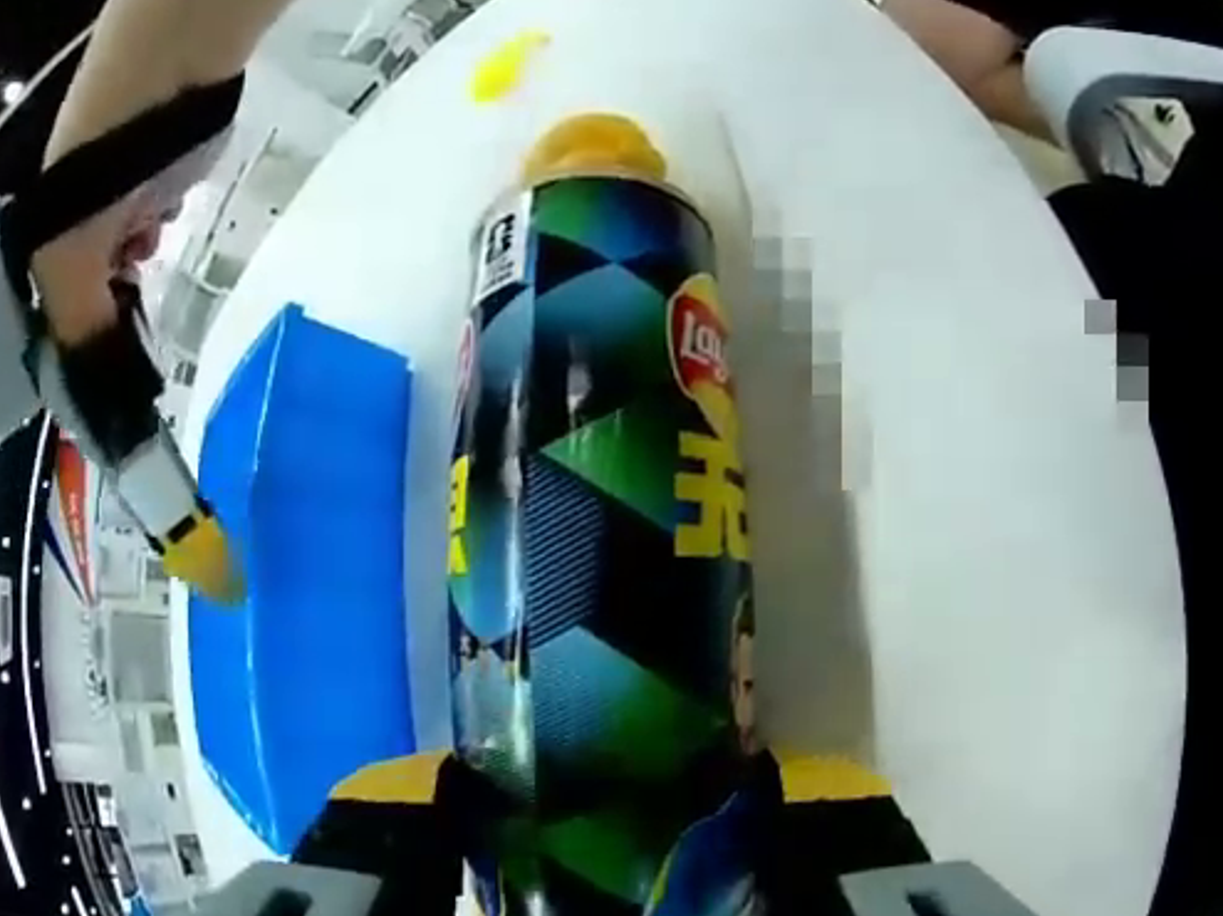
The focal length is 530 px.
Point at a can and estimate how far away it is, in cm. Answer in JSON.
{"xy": [602, 585], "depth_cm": 8.6}
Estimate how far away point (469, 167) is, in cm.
25.7
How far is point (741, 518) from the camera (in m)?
0.102
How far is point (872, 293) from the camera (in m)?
0.120
